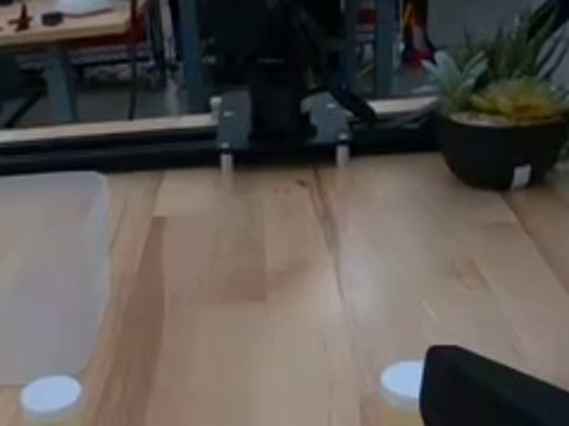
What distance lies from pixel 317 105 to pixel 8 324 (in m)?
0.44

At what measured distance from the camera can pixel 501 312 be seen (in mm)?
486

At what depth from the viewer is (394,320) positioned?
479 millimetres

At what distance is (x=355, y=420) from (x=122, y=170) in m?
0.43

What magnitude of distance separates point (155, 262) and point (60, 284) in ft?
0.48

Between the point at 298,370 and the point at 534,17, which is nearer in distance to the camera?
the point at 298,370

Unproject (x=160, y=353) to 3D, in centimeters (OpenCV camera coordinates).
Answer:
(-7.3, 8.3, 44.9)

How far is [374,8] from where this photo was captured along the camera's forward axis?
2.56m

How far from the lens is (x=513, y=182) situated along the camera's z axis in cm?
65.3

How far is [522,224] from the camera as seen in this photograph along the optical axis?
59.8 centimetres

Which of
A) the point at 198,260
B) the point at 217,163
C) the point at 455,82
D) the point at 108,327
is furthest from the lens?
the point at 217,163

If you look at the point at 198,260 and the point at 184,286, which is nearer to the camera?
the point at 184,286

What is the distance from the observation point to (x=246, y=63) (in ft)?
2.37

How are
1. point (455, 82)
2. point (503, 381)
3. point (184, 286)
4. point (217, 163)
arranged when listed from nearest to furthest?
1. point (503, 381)
2. point (184, 286)
3. point (455, 82)
4. point (217, 163)

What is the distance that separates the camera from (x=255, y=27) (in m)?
0.68

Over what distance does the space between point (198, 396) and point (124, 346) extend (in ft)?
0.23

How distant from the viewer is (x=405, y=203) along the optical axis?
0.64 meters

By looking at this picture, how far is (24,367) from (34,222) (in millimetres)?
143

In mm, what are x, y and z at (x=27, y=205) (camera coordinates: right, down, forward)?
(-185, -6, 535)

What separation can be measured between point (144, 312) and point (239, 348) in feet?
0.25

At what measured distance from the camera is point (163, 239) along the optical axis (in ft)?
1.95

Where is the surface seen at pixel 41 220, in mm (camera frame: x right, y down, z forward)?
(-176, 5, 539)

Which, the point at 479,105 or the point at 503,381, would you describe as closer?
the point at 503,381
